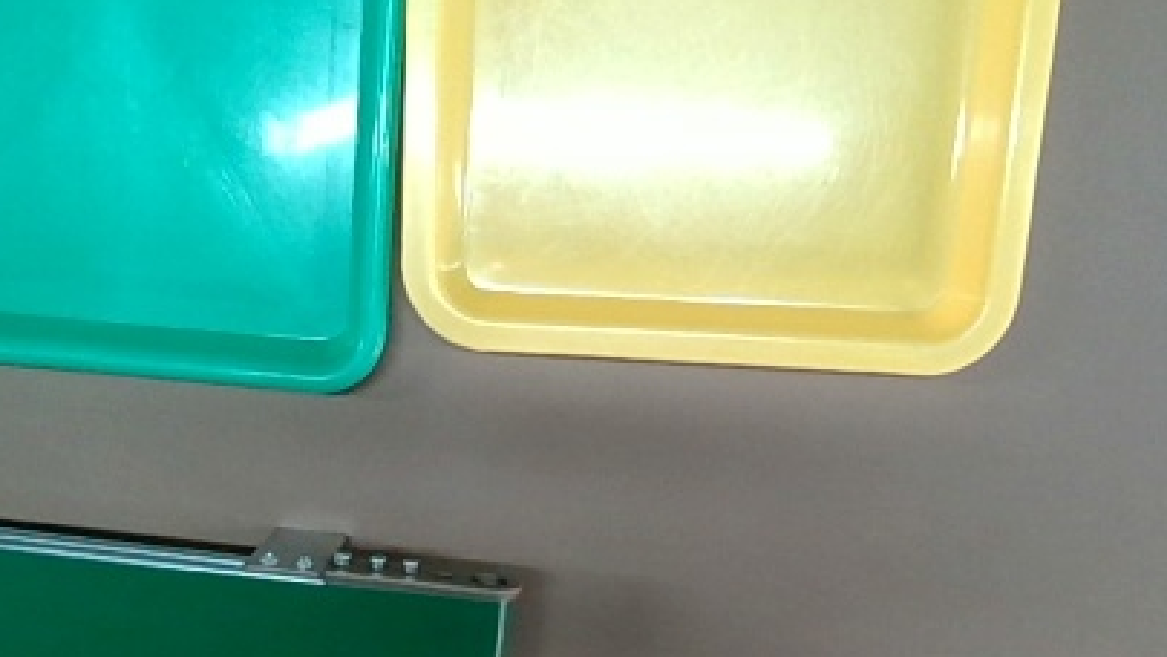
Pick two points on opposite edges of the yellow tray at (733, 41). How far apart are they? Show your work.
Actual size ≈ 26.3 cm
Edges: (410, 71), (1047, 87)
Size in pixels = √((1047 - 410)² + (87 - 71)²) = 637 px
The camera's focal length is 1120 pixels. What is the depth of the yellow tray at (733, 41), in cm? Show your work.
Distance from the camera = focal length · actual size / size in pixels = 1120 · 26.3 / 637 = 46.2 cm
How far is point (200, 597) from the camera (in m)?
0.466
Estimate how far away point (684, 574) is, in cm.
53.1
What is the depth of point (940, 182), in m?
0.491
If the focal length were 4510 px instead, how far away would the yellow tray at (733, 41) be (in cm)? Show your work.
Distance from the camera = focal length · actual size / size in pixels = 4510 · 26.3 / 637 = 186.2 cm
